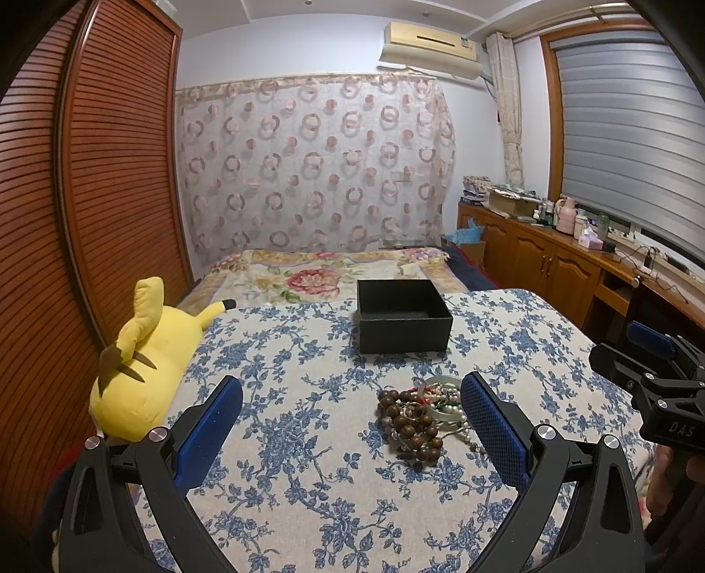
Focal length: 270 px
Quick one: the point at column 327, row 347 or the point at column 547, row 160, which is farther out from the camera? The point at column 547, row 160
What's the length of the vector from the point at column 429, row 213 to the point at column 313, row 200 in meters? 1.00 m
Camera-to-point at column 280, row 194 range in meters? 1.99 m
